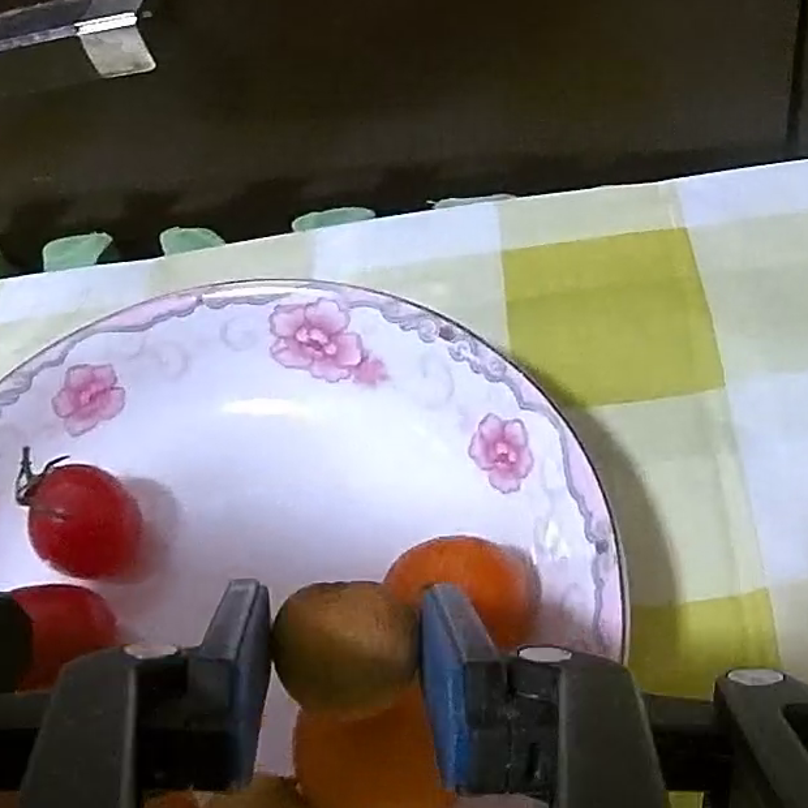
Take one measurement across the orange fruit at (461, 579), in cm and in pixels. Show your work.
Real size: about 2.9 cm
Edge pixels: (404, 554), (533, 611)
Apparent size = sqrt((533 - 404)^2 + (611 - 554)^2) = 141 px
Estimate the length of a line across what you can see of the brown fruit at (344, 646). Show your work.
Real size: about 2.0 cm
Edge pixels: (344, 583), (344, 717)
Apparent size = 717 - 583 = 134 px
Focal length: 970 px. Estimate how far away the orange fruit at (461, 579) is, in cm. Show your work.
Distance = focal length * real size / apparent size = 970 * 2.9 / 141 = 20.0 cm
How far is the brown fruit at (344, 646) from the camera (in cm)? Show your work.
Distance = focal length * real size / apparent size = 970 * 2.0 / 134 = 14.5 cm
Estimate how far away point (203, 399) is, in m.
0.259
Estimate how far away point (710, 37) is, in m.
0.246
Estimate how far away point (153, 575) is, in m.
0.238
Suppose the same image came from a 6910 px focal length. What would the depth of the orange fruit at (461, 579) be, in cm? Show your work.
Distance = focal length * real size / apparent size = 6910 * 2.9 / 141 = 142.1 cm
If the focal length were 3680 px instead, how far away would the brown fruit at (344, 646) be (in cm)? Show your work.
Distance = focal length * real size / apparent size = 3680 * 2.0 / 134 = 54.9 cm
